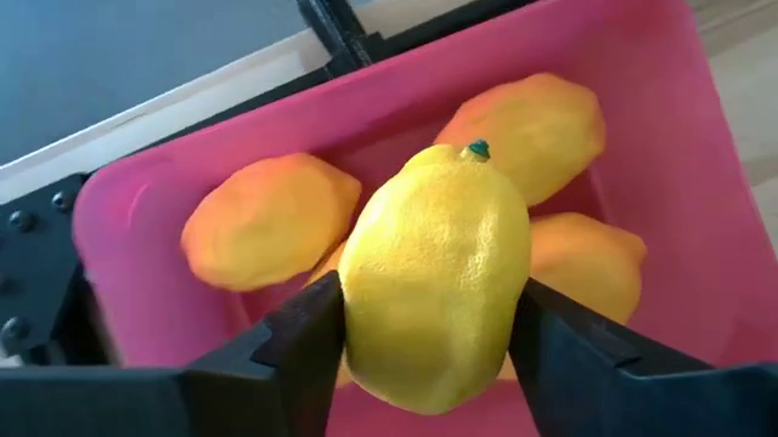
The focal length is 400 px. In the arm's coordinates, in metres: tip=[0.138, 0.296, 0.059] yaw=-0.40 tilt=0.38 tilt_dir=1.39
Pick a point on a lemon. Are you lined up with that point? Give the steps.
Lemon: at (433, 267)
Where the gripper would land: (428, 290)
Error right in the image ≈ 0.001 m
Error up in the image ≈ 0.009 m
Image right, in the arm's axes = (cos(yaw), sin(yaw)) = (cos(-0.40), sin(-0.40)) = (0.921, -0.389)
Image up, in the arm's axes = (-sin(yaw), cos(yaw)) = (0.389, 0.921)
Move = error right × image right + error up × image up = 0.001 × (0.921, -0.389) + 0.009 × (0.389, 0.921) = (0.004, 0.008) m
Goal = tip + move = (0.138, 0.296) + (0.004, 0.008) = (0.142, 0.304) m
Distance to move = √(0.004² + 0.008²) = 0.009 m
Lined up (within 0.02 m)? 0.009 < 0.02, so yes
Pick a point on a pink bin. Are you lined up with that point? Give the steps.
Pink bin: at (663, 187)
Where the gripper would land: (428, 290)
Error right in the image ≈ 0.081 m
Error up in the image ≈ 0.032 m
Image right, in the arm's axes = (cos(yaw), sin(yaw)) = (cos(-0.40), sin(-0.40)) = (0.921, -0.389)
Image up, in the arm's axes = (-sin(yaw), cos(yaw)) = (0.389, 0.921)
Move = error right × image right + error up × image up = 0.081 × (0.921, -0.389) + 0.032 × (0.389, 0.921) = (0.087, -0.002) m
Goal = tip + move = (0.138, 0.296) + (0.087, -0.002) = (0.225, 0.294) m
Distance to move = √(0.087² + (-0.002)²) = 0.087 m
Lined up (within 0.02 m)? 0.087 ≥ 0.02, so no
